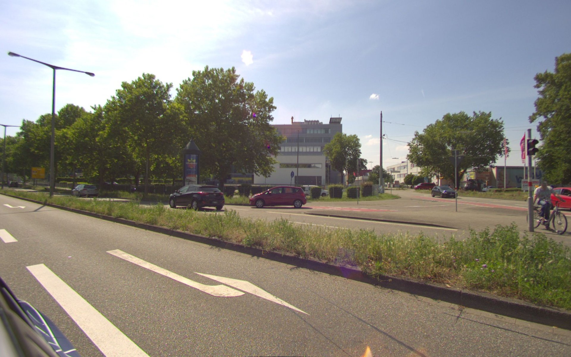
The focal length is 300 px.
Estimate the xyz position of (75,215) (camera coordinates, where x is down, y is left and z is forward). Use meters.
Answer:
(1.66, 9.15, 13.21)

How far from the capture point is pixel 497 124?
75.6m

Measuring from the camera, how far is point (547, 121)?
49976mm

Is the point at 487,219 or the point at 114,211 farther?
the point at 487,219

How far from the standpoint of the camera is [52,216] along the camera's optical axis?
13.2 metres

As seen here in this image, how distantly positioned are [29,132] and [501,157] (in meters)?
108

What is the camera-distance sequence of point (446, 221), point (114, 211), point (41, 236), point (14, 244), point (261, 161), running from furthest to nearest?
point (261, 161)
point (446, 221)
point (114, 211)
point (41, 236)
point (14, 244)

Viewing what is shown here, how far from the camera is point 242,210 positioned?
18636mm

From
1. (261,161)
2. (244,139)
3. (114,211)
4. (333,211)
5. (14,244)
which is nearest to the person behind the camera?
(14,244)

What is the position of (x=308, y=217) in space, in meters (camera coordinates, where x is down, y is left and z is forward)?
(1.85, -1.33, 14.26)

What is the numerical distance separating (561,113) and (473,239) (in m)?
54.5

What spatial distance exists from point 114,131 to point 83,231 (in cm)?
2457

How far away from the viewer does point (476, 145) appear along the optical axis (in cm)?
7574

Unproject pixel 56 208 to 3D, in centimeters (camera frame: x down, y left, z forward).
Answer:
(169, 1252, 1656)

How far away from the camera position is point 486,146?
7451cm

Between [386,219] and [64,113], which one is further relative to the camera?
[64,113]

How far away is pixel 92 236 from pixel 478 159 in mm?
88032

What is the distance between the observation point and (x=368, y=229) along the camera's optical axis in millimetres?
9947

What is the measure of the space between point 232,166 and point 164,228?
90.3ft

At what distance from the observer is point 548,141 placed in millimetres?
53512

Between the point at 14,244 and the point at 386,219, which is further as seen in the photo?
the point at 386,219

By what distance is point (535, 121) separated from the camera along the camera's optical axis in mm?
53623

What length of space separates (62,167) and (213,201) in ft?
177
